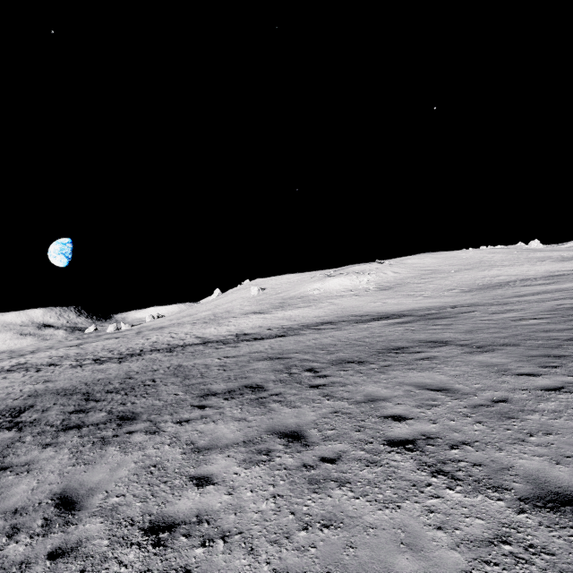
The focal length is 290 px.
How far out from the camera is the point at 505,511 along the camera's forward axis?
3.46 metres

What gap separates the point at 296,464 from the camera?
5148 mm

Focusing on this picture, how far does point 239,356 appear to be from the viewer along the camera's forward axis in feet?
54.8

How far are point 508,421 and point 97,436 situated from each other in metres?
9.94

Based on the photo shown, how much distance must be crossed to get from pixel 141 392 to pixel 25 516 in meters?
7.36

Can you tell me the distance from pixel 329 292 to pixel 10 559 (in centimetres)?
4645

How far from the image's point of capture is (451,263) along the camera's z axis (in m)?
55.1

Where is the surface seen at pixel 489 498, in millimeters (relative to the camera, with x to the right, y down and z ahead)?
(2621, 2737, 3703)

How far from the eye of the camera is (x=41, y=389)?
1627cm

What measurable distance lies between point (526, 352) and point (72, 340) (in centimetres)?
8894

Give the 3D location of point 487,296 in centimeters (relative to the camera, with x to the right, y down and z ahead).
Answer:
(1867, 96, 2661)

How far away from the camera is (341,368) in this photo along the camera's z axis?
1085cm

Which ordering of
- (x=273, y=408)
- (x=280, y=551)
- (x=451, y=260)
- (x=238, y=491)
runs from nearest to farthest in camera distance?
(x=280, y=551) < (x=238, y=491) < (x=273, y=408) < (x=451, y=260)

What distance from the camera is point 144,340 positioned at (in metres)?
37.5

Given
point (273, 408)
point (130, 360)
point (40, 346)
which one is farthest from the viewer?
point (40, 346)

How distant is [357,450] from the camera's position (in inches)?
207

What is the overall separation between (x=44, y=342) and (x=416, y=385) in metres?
101

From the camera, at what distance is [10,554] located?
13.4 feet

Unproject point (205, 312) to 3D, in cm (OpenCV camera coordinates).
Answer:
(-1904, 600, 6731)

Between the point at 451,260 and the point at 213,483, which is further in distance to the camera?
the point at 451,260

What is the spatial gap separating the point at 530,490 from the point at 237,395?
302 inches

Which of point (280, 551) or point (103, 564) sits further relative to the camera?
point (103, 564)
